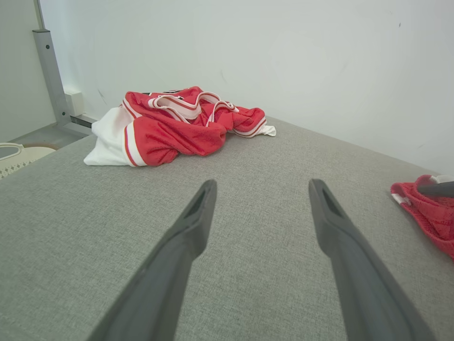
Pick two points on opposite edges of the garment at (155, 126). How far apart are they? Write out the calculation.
Real size ≈ 24.8 cm
Opposite edges: (93, 132), (265, 118)
Apparent size = √((265 − 93)² + (132 − 118)²) = 173 px
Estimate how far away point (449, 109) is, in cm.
54.3
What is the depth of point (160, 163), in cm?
28.9
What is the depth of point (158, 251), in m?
0.072
